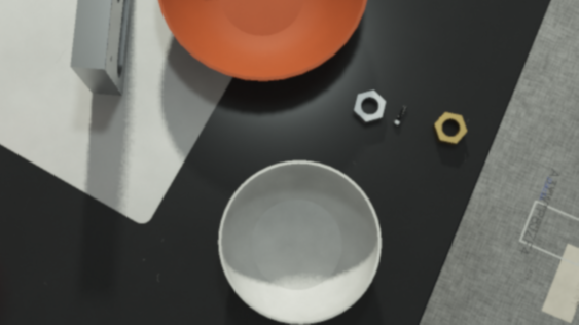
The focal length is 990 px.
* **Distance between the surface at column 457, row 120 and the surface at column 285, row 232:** 184 millimeters
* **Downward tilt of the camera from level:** 82 deg
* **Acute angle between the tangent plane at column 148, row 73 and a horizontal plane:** 0 deg
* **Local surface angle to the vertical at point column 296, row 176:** 26 deg
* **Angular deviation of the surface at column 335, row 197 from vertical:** 37 deg
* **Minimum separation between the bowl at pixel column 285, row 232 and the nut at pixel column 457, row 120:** 96 millimeters
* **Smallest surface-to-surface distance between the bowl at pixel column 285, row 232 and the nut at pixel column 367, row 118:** 65 millimeters
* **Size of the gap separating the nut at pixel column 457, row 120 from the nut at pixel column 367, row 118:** 47 millimeters
